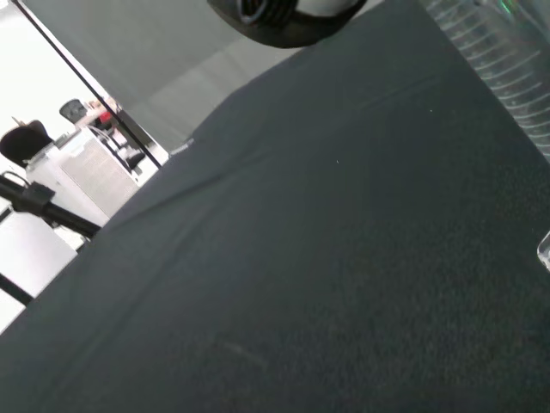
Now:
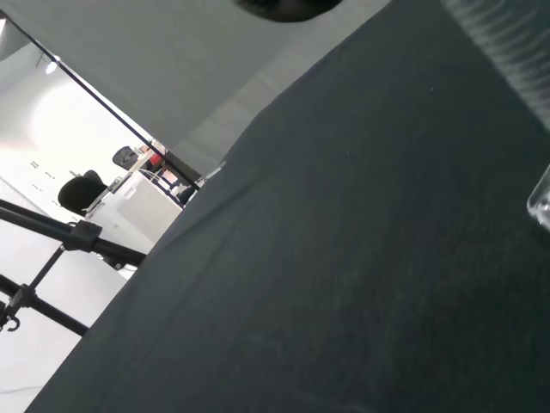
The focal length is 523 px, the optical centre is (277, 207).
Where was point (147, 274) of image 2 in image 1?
[101, 250]
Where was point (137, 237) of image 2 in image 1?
[79, 198]
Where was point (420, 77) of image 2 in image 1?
[417, 94]
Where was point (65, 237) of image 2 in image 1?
[15, 198]
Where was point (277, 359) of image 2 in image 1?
[262, 377]
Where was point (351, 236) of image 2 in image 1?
[345, 255]
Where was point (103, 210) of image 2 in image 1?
[47, 165]
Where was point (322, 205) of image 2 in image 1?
[309, 213]
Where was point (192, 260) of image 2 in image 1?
[157, 244]
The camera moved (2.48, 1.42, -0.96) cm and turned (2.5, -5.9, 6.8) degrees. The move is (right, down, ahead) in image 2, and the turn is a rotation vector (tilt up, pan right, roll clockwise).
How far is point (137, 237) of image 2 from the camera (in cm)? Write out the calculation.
In image 1: (79, 198)
Lens distortion: small
Corrected for the turn = (79, 198) rotated by (-2.5, 5.9, -6.8) degrees = (140, 240)
Parallax in x = 140 - 137 = 3 px, too small to triangulate
Depth: about 255.6 cm
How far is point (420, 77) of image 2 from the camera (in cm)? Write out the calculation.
In image 1: (417, 94)
Lens distortion: small
Corrected for the turn = (417, 94) rotated by (-2.5, 5.9, -6.8) degrees = (461, 95)
Parallax in x = 461 - 420 = 41 px
Pixels from centre = 461 - 277 = 184 px
Depth = (focal length * move right - pixels from centre * move ahead) / parallax = (523 * 2.48 - 184 * (-0.96)) / 41 = (1297.04 - (-176.64)) / 41 = 1473.68 / 41 = 35.9 cm
